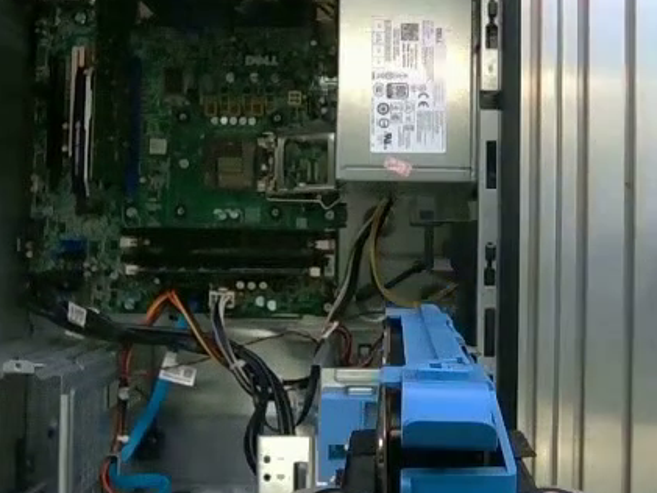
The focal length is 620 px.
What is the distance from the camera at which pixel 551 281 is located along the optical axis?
49.6cm

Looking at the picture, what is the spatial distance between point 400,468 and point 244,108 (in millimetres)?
416

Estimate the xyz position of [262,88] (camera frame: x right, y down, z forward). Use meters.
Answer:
(-0.051, -0.126, 0.496)

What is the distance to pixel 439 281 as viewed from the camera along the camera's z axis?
0.49m

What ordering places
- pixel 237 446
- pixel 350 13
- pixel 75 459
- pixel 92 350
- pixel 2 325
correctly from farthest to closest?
1. pixel 237 446
2. pixel 2 325
3. pixel 92 350
4. pixel 75 459
5. pixel 350 13

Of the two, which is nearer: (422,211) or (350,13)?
(350,13)

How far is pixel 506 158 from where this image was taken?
0.33m

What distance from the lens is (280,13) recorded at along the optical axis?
423 millimetres

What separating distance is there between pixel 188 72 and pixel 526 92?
0.905 ft

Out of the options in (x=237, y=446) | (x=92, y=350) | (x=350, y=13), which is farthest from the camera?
(x=237, y=446)

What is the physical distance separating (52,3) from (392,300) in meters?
0.36

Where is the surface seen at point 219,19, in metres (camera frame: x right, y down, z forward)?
(-0.075, -0.158, 0.434)

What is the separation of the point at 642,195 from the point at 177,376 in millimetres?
392

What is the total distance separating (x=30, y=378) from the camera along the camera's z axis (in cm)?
52.7

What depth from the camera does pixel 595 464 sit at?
0.50 meters

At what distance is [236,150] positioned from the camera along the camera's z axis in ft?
1.63

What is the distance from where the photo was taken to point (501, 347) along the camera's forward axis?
1.090 ft

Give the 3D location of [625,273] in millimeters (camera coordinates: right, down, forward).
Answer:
(246, 23, 491)

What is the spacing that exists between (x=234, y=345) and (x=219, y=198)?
0.12 metres

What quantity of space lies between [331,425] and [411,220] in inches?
8.12

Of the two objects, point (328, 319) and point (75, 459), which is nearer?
point (75, 459)

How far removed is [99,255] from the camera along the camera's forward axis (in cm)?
50.8
